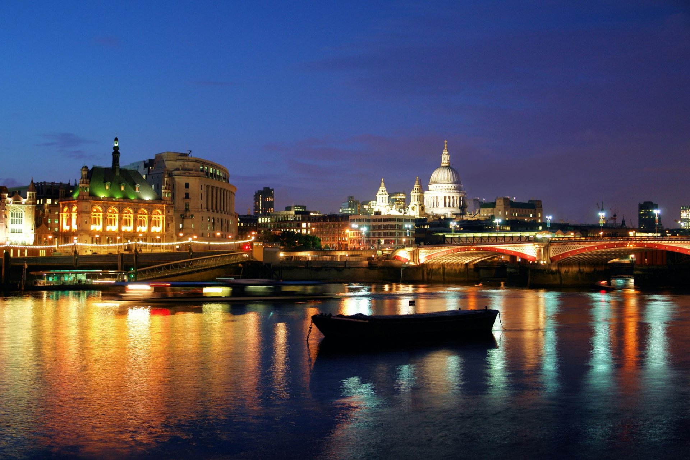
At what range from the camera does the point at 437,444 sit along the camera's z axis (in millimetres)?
22312

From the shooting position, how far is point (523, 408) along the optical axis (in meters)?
26.8

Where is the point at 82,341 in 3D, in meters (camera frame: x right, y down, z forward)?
(-15.92, 6.75, 43.78)

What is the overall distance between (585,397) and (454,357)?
10.2m

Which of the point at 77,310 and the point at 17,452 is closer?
the point at 17,452

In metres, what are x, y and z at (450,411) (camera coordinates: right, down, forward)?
(3.85, 6.61, 26.30)

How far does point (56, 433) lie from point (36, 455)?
226 centimetres

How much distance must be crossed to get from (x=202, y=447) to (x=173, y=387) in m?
9.10

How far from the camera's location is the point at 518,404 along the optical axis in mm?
27469

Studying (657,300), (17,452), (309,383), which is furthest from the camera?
(657,300)

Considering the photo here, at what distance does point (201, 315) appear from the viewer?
59750 millimetres

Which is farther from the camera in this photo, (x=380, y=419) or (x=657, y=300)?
(x=657, y=300)

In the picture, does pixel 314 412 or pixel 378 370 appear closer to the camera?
pixel 314 412

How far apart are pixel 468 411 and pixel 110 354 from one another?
21581 millimetres

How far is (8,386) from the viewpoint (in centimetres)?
3095

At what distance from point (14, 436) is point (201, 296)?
5143 cm

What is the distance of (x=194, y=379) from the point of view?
32.5 m

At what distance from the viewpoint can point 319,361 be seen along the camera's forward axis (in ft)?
120

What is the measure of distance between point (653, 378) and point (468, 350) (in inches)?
422

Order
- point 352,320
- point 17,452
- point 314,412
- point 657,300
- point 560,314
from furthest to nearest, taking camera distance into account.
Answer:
1. point 657,300
2. point 560,314
3. point 352,320
4. point 314,412
5. point 17,452

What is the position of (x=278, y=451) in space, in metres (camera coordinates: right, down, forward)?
(-2.01, 6.68, 21.78)

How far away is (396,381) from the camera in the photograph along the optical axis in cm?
3172

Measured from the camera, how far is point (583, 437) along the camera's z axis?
23031mm
